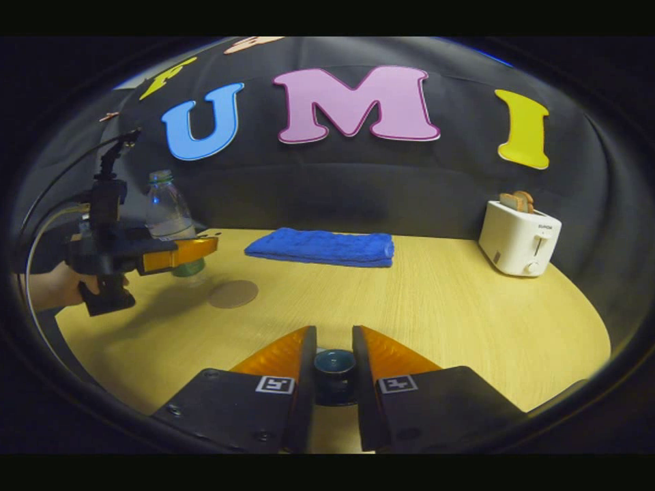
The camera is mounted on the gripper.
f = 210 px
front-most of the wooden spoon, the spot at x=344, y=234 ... Not in this picture.
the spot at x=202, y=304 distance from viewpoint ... 314 mm.
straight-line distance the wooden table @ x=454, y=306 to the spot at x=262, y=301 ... 326 mm.
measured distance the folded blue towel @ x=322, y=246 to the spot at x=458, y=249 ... 369 mm.
